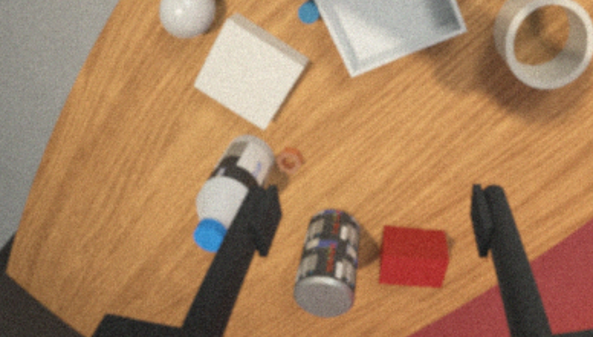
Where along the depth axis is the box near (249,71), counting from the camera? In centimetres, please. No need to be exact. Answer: 42
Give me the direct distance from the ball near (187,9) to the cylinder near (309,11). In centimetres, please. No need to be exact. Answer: 12
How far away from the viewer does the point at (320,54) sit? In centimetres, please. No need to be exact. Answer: 43
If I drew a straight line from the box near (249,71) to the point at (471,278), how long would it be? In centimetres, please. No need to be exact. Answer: 41
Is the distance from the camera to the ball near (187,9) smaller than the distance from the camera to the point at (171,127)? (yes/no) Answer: Yes.
